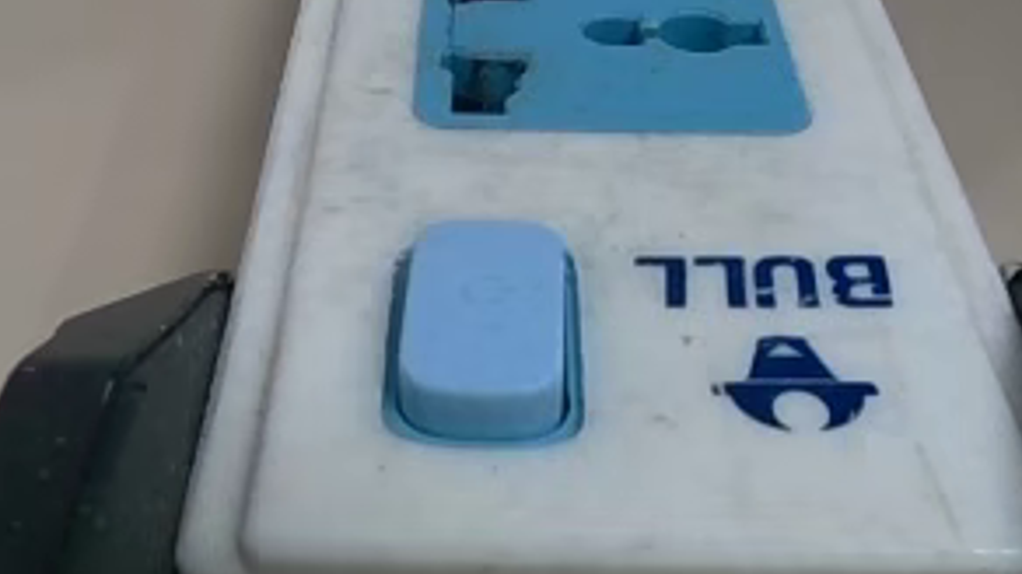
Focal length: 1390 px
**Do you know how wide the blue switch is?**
around 1.1 cm

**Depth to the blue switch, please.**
around 9.0 cm

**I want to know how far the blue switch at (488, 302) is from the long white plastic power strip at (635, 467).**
around 1.5 cm

